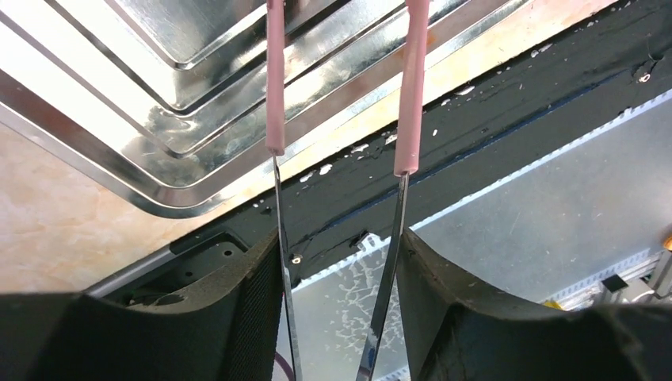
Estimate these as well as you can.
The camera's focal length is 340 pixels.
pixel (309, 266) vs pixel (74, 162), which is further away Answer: pixel (309, 266)
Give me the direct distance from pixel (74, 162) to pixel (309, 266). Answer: 20.9 cm
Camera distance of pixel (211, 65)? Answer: 20.3 cm
